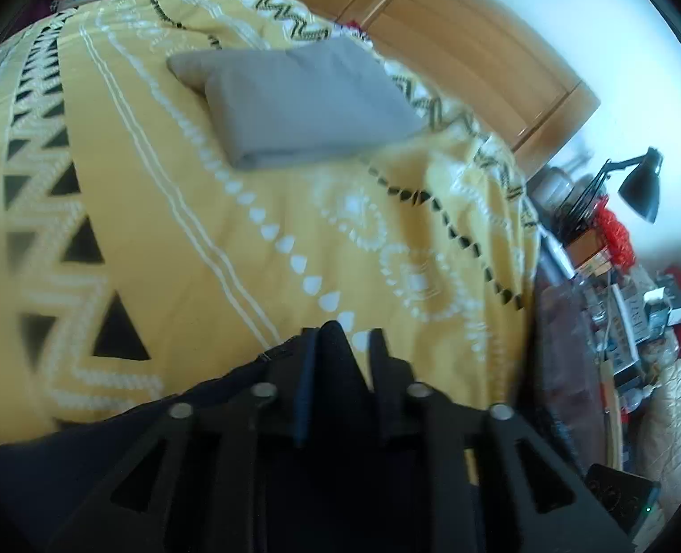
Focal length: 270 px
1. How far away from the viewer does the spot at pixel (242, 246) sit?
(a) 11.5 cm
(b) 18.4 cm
(b) 18.4 cm
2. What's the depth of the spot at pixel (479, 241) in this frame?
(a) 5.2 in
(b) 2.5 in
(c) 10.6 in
(c) 10.6 in
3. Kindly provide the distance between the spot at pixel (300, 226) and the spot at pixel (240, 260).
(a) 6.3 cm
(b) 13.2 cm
(a) 6.3 cm
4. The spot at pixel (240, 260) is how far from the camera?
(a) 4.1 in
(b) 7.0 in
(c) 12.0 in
(b) 7.0 in
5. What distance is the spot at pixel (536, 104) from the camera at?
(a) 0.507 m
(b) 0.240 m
(a) 0.507 m
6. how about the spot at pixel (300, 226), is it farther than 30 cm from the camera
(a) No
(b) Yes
(a) No
